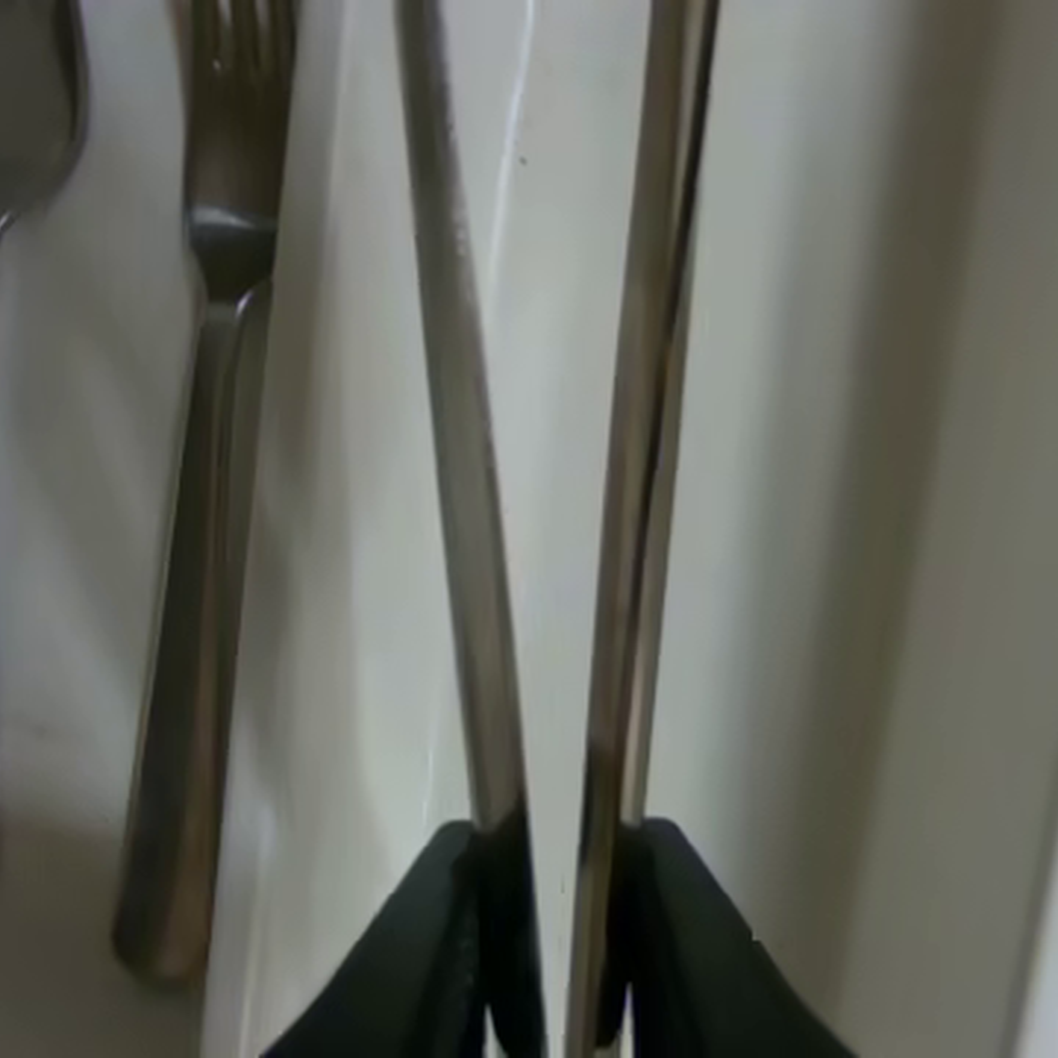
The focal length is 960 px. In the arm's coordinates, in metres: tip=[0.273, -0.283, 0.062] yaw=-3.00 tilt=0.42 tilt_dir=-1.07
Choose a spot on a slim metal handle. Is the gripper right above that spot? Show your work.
Slim metal handle: at (636, 442)
Spot straight below the gripper: (622, 708)
Offset right in the image ≈ 0.002 m
Offset up in the image ≈ 0.044 m
Image right, in the arm's axes = (cos(yaw), sin(yaw)) = (cos(-3.00), sin(-3.00)) = (-0.990, -0.141)
Image up, in the arm's axes = (-sin(yaw), cos(yaw)) = (0.141, -0.990)
Move = offset right × image right + offset up × image up = 0.002 × (-0.990, -0.141) + 0.044 × (0.141, -0.990) = (0.004, -0.044) m
New position = tip + move = (0.273, -0.283) + (0.004, -0.044) = (0.277, -0.327) m
Distance to move = √(0.004² + (-0.044)²) = 0.044 m
Lined up (within 0.02 m)? 0.044 ≥ 0.02, so no
